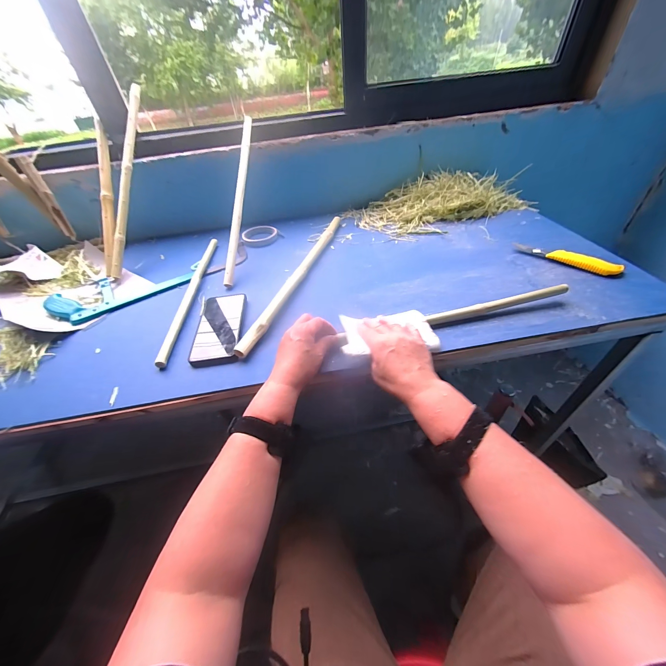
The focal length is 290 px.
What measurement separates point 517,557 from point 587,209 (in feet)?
3.947

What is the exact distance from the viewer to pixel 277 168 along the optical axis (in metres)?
0.749

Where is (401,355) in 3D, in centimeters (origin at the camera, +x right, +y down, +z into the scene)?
(9.0, 2.9, 37.3)

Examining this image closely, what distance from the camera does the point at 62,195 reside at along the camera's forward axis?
0.707m

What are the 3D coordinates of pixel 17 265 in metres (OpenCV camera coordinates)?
(-0.736, -0.158, 0.665)

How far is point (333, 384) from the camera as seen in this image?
129.7cm

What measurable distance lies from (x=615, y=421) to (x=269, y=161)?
1.729m

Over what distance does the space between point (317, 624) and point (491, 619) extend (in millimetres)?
277

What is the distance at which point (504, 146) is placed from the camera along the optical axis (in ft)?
2.685

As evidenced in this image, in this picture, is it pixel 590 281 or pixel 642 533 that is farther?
pixel 642 533

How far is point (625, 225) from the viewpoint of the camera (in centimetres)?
105.7

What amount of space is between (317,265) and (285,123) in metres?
0.448

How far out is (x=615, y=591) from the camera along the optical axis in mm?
209

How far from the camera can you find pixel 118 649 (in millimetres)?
216

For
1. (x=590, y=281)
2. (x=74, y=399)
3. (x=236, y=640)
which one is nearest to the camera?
(x=236, y=640)

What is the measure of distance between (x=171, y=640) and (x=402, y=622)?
991mm

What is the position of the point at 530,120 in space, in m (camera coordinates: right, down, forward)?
(0.539, -0.580, 0.777)

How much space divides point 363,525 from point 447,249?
1.013m

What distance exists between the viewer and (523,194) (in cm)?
90.5

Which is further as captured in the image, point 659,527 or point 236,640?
point 659,527

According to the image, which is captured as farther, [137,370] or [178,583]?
[137,370]

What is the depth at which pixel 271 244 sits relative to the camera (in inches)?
28.93

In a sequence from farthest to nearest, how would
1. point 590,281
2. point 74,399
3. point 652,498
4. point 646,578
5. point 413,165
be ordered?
point 652,498 → point 413,165 → point 590,281 → point 74,399 → point 646,578
